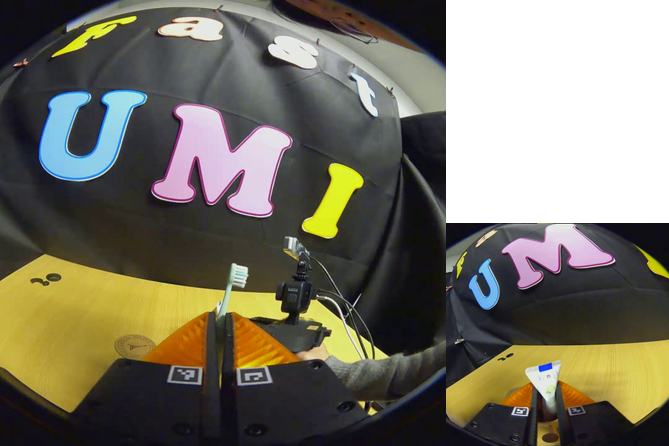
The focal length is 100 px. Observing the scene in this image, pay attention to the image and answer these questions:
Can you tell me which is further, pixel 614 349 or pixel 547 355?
pixel 547 355

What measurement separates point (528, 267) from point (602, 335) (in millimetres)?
399

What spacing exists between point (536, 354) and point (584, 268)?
1.549 ft

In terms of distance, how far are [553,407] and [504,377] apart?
0.348 metres

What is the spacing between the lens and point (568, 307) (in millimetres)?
333

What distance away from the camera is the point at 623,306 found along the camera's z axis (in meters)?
0.255

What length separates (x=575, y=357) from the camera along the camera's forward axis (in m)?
0.374

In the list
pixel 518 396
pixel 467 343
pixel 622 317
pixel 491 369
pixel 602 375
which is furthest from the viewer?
pixel 467 343

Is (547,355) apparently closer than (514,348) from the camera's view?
Yes

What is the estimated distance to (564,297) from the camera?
0.313 m

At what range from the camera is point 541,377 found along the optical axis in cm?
10.8

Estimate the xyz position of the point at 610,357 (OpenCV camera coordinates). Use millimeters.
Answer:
(189, 88, 304)

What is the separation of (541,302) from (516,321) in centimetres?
19.9

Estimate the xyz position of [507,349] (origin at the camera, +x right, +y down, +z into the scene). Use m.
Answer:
(-0.376, 0.134, 0.676)

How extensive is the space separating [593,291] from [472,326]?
0.929 metres

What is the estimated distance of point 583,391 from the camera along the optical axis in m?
0.208

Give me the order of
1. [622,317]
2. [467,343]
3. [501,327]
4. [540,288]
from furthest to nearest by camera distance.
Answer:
[467,343] → [501,327] → [540,288] → [622,317]

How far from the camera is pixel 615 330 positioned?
325 millimetres

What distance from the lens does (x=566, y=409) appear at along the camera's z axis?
64 mm

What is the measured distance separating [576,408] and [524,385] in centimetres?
28.0

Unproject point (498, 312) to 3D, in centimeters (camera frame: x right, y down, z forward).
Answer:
(-32.5, -14.2, 47.0)

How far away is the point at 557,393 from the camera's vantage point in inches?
3.80

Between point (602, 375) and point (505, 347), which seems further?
point (505, 347)
